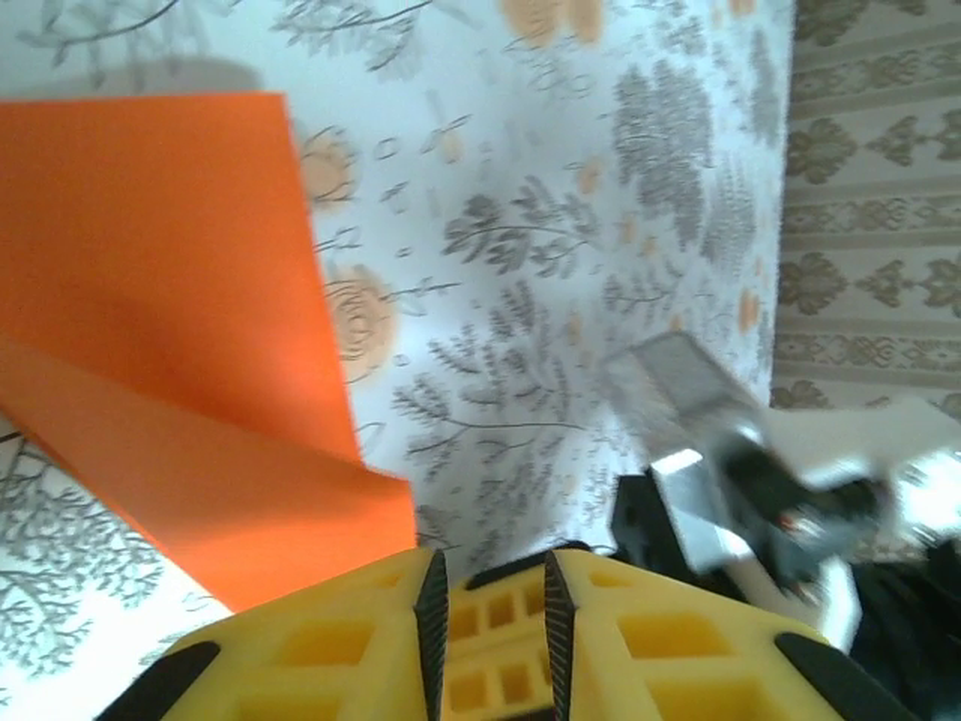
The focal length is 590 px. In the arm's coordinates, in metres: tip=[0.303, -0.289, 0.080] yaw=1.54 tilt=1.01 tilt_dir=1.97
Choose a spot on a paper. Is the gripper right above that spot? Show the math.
Paper: pixel (167, 301)
Spot straight below the gripper: (281, 509)
Offset right in the image ≈ -0.018 m
Offset up in the image ≈ 0.044 m
Image right, in the arm's axes = (cos(yaw), sin(yaw)) = (cos(1.54), sin(1.54)) = (0.031, 1.000)
Image up, in the arm's axes = (-sin(yaw), cos(yaw)) = (-1.000, 0.031)
Move = offset right × image right + offset up × image up = -0.018 × (0.031, 1.000) + 0.044 × (-1.000, 0.031) = (-0.045, -0.017) m
New position = tip + move = (0.303, -0.289) + (-0.045, -0.017) = (0.258, -0.306) m
Distance to move = √((-0.045)² + (-0.017)²) = 0.048 m
Lined up (within 0.02 m)? 0.048 ≥ 0.02, so no
